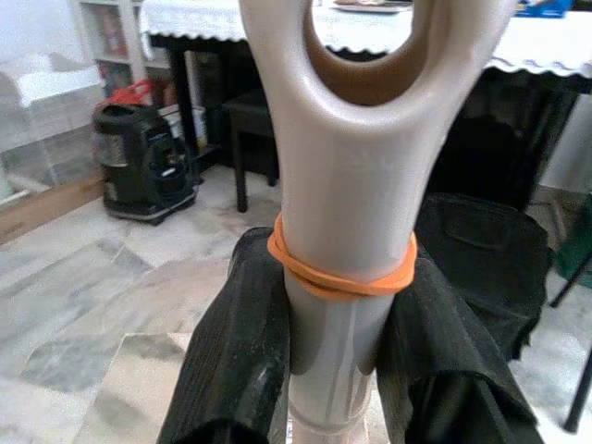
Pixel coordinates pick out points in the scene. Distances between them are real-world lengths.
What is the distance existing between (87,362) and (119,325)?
11.7 centimetres

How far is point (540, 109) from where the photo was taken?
1107 millimetres

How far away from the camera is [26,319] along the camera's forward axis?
102.7cm

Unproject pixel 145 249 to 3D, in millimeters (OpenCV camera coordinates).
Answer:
(-520, 99, 1277)

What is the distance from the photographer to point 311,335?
72 millimetres

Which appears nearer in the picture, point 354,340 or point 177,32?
point 354,340

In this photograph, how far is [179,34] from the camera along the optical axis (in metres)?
1.272

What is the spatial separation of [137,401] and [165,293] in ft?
1.079

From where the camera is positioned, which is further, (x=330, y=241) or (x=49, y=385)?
(x=49, y=385)

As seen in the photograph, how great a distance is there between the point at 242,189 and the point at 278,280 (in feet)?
4.525

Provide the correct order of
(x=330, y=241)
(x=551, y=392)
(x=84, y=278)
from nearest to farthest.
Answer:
(x=330, y=241) < (x=551, y=392) < (x=84, y=278)

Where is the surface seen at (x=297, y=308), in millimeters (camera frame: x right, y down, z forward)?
(0, 17, 71)

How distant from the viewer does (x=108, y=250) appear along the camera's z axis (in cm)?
127.0

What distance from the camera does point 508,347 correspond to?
86.7 cm

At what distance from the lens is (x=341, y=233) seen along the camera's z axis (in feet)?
0.192

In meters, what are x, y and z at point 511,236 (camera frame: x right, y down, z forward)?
(0.577, 0.044, 1.012)

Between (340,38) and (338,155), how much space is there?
112.6 centimetres

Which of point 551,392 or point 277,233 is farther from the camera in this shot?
point 551,392

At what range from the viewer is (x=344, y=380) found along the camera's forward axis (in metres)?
0.080

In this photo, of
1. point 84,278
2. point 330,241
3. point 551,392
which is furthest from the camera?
point 84,278

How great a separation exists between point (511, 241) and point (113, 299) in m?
1.120

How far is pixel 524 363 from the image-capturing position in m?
0.940

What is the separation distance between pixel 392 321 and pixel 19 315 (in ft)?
4.177
